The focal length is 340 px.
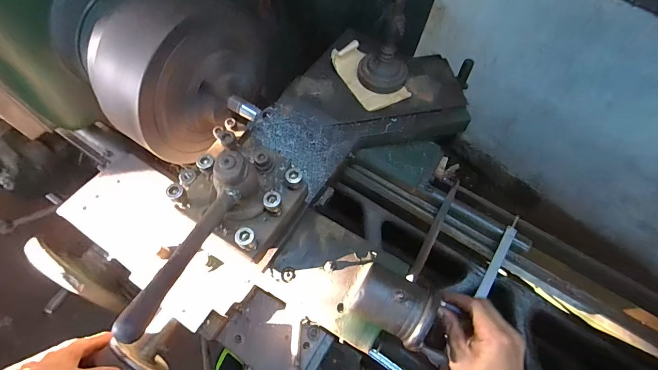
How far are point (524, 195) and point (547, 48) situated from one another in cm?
64.2

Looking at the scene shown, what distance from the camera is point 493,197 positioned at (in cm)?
161.4

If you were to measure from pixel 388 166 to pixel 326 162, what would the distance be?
0.418 feet

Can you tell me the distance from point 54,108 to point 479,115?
147.2cm

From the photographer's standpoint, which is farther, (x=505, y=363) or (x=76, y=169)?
(x=76, y=169)

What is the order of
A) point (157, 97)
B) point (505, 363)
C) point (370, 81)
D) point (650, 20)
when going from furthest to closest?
1. point (650, 20)
2. point (370, 81)
3. point (157, 97)
4. point (505, 363)

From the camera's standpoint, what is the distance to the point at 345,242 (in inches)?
17.78

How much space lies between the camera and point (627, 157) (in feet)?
3.908

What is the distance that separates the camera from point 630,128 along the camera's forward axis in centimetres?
111.7

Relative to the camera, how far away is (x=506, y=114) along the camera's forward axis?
141.7cm

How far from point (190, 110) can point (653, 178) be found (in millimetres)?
1511

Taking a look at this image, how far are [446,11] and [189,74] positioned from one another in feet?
3.741

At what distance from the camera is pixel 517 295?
23.21 inches

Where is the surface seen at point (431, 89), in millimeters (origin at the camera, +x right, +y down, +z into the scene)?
(189, -174, 618)

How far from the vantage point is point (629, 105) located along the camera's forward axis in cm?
106.1

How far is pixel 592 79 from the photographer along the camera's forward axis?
109.8 centimetres

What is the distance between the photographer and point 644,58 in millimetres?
949

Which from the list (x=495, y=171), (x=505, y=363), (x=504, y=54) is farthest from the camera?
(x=495, y=171)

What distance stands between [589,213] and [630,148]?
0.343 m

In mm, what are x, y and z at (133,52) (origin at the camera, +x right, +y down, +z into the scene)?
(-227, -154, 390)

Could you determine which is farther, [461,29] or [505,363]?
[461,29]

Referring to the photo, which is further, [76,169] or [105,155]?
[76,169]

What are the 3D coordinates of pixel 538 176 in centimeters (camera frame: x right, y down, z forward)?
(91.8, -3.8, 148.3)
